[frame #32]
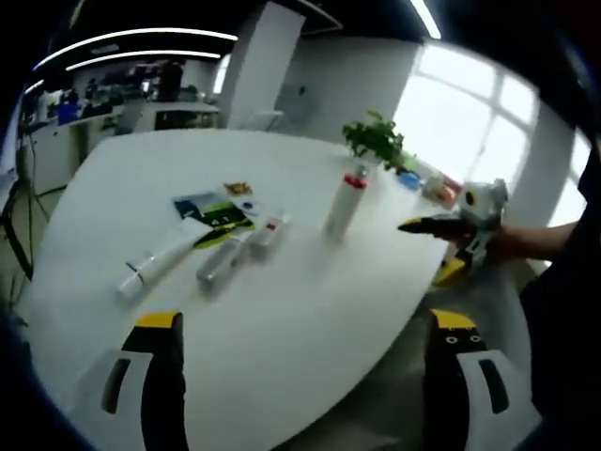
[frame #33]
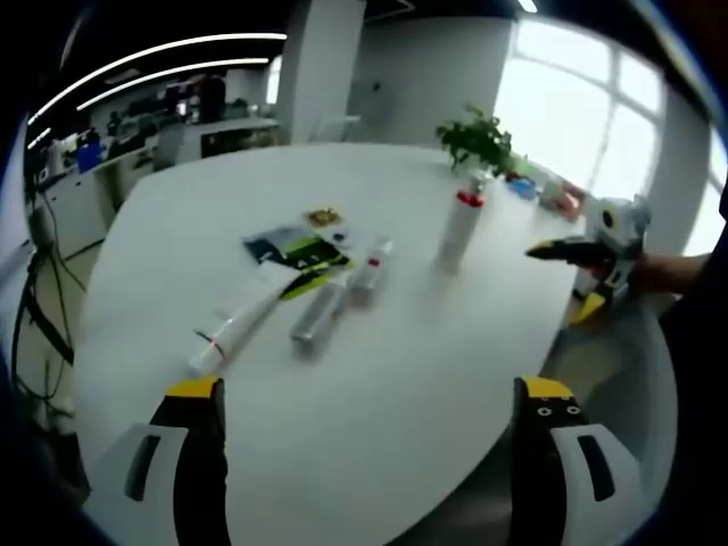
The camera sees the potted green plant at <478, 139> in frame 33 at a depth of 83.0 centimetres.
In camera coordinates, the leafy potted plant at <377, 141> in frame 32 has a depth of 93.1 centimetres.
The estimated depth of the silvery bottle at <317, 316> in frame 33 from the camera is 24.1 centimetres.
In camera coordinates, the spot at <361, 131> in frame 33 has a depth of 327.4 centimetres.
